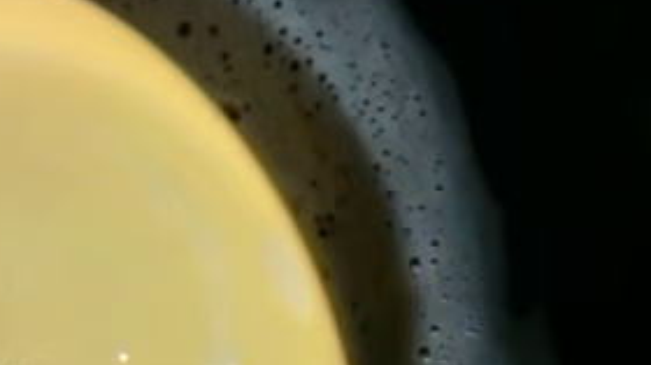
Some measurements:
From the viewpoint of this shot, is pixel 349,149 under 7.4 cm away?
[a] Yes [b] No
[b]
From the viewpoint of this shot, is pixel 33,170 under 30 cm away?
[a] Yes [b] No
[a]
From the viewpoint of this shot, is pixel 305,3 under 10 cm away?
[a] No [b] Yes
[a]
